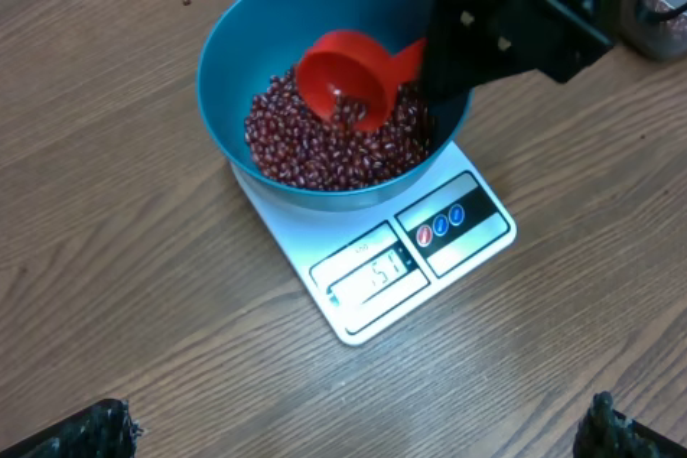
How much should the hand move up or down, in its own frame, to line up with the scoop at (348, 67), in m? Shift 0.053 meters up.
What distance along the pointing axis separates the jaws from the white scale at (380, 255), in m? 0.230 meters forward.
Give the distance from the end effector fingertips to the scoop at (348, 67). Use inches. Around 9.3 inches to the scoop at (348, 67).
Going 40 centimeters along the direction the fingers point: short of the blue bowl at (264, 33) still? No.
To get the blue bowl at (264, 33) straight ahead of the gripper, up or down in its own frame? It's up in the gripper's frame.
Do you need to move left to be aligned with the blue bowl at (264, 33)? Yes.
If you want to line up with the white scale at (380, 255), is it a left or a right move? The answer is right.
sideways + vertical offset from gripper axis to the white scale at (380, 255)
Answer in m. Go 0.014 meters right and 0.070 meters down.
